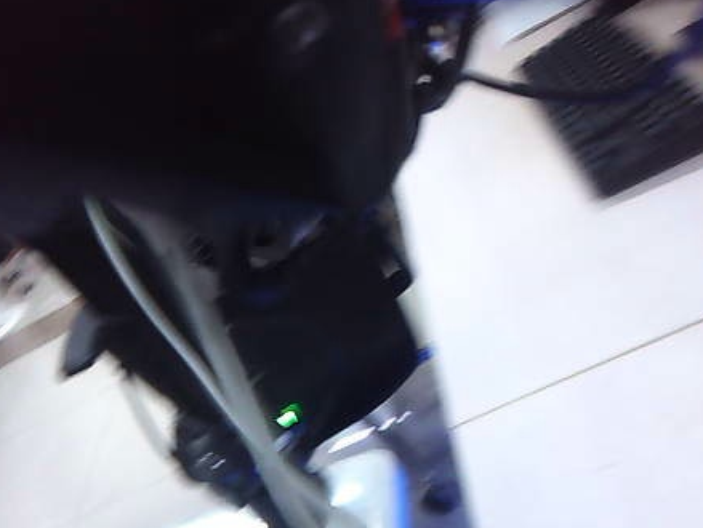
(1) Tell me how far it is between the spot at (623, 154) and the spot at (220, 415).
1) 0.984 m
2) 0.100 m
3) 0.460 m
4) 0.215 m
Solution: 3) 0.460 m
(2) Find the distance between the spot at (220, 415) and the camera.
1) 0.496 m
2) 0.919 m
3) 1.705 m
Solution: 1) 0.496 m
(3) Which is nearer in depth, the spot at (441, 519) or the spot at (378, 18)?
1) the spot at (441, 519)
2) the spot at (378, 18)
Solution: 2) the spot at (378, 18)
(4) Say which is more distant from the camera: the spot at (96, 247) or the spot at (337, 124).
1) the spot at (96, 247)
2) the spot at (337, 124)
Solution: 1) the spot at (96, 247)
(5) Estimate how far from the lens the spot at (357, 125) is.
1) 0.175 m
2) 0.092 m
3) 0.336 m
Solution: 2) 0.092 m
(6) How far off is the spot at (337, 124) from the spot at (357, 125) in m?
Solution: 0.003 m
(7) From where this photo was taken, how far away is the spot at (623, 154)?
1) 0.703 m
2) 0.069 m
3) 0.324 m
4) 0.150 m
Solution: 1) 0.703 m
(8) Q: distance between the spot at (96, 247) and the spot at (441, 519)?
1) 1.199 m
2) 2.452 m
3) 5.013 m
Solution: 1) 1.199 m
